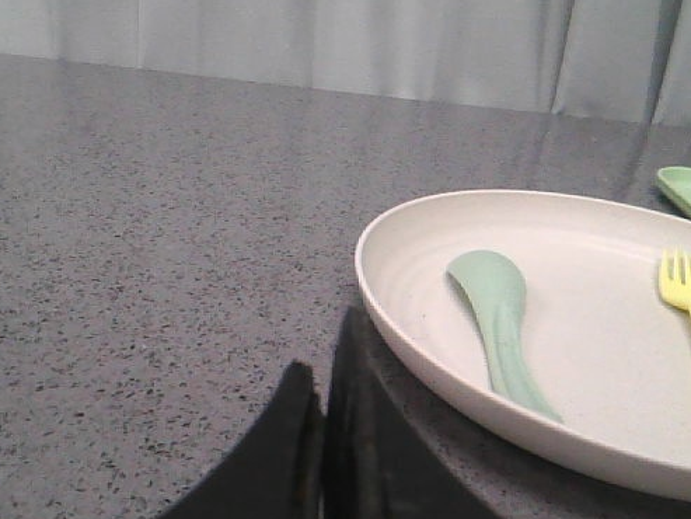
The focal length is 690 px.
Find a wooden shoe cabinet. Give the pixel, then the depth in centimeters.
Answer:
Not visible.
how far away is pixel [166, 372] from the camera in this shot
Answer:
25.4 centimetres.
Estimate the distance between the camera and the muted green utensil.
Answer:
29.1 centimetres.
